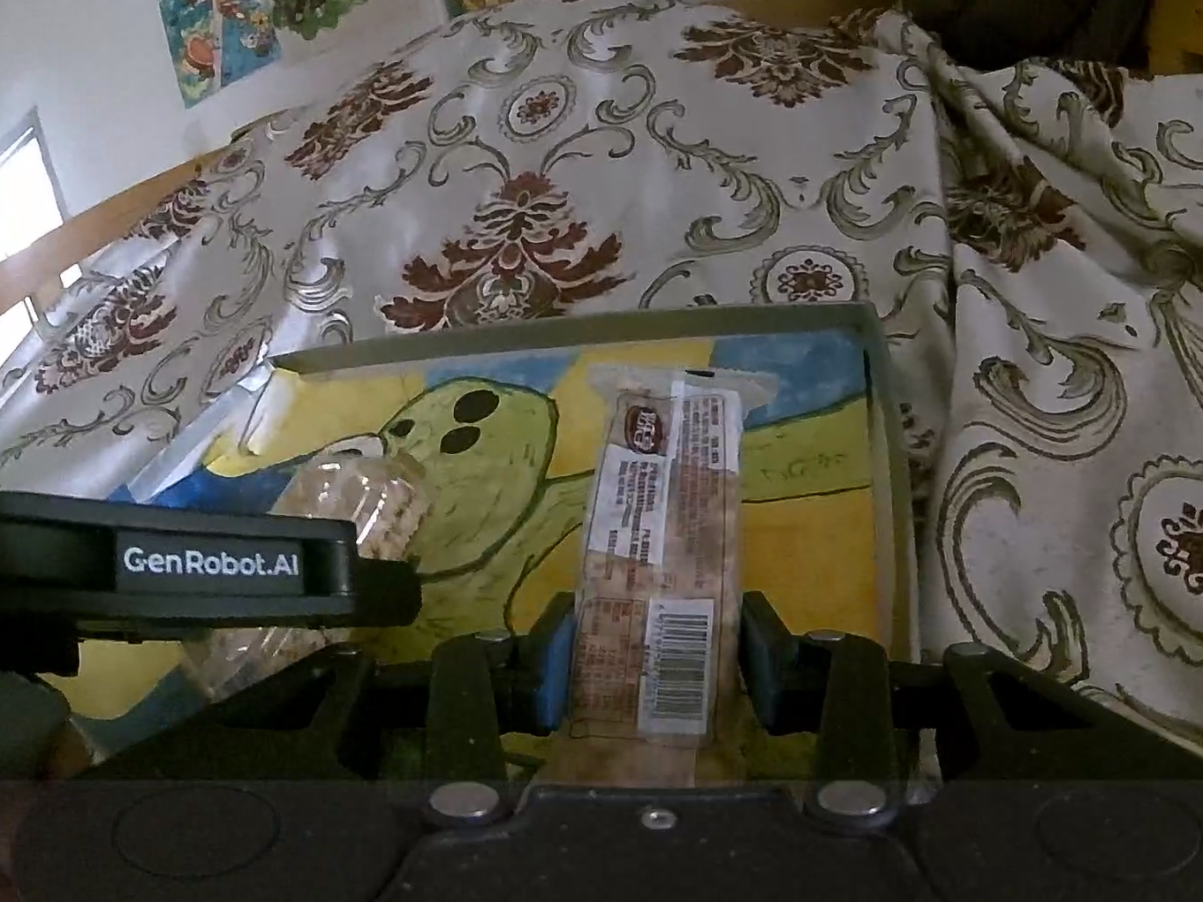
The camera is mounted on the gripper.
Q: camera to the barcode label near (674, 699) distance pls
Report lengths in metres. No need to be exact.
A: The camera is 0.12 m from the barcode label near (674, 699).
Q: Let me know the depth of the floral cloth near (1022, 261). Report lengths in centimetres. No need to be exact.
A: The camera is 29 cm from the floral cloth near (1022, 261).
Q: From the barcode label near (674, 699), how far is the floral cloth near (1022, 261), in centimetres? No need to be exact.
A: About 28 cm apart.
